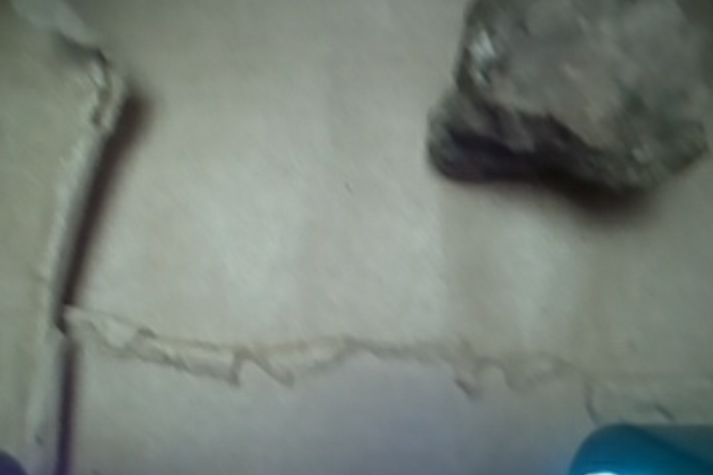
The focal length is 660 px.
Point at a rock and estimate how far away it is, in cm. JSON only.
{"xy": [581, 63], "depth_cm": 7.6}
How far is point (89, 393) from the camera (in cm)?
10.2
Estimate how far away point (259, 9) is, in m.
0.11
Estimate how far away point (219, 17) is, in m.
0.11
